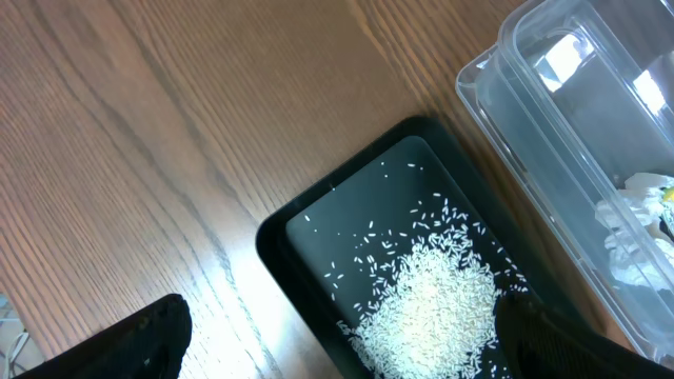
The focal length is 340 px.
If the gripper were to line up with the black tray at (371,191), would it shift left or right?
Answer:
Should be right.
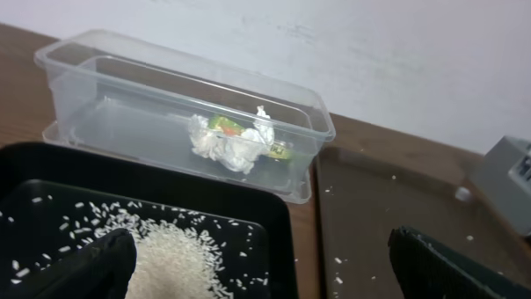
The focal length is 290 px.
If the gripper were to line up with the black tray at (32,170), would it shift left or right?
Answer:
Should be left.
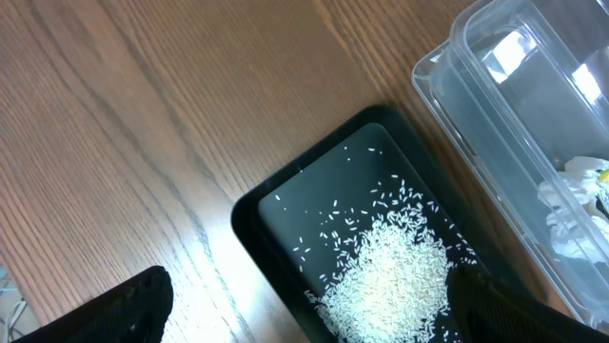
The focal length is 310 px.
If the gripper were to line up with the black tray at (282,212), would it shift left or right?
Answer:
Should be left.
